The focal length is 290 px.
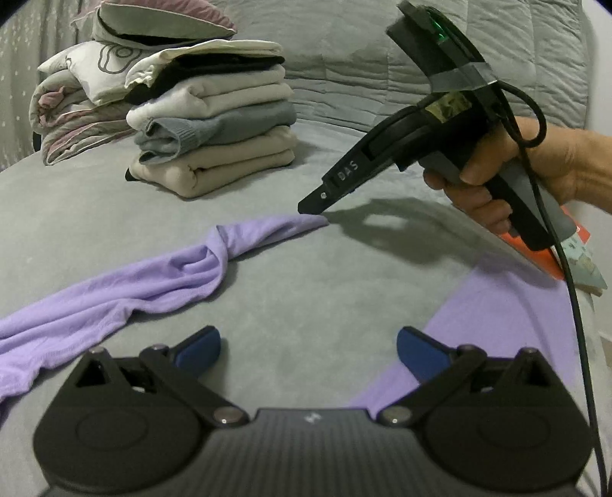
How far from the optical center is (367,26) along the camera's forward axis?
1.409 feet

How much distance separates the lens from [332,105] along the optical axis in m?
0.540

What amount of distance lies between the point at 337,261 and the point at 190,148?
0.631 ft

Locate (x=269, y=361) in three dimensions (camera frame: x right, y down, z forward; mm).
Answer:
(-22, 51, 136)

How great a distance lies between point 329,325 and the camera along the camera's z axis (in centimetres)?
15.8

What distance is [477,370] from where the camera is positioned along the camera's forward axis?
0.238ft

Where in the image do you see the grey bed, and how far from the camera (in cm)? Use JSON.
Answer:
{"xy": [96, 214], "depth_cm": 25.9}

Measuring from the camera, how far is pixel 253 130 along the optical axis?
12.55 inches

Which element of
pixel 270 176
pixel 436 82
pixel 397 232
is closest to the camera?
pixel 436 82

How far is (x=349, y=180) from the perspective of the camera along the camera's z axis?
0.585ft

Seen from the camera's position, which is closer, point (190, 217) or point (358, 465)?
point (358, 465)

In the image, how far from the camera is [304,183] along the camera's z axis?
0.329m

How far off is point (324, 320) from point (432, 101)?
14.3 centimetres

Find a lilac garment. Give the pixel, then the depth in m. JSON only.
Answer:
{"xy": [161, 279], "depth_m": 0.172}

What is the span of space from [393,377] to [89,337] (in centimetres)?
17.8

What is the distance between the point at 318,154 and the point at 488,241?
0.952ft

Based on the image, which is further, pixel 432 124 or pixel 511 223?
pixel 511 223

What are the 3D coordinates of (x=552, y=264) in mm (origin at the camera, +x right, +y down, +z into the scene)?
(252, 4, 219)

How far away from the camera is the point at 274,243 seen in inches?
8.80
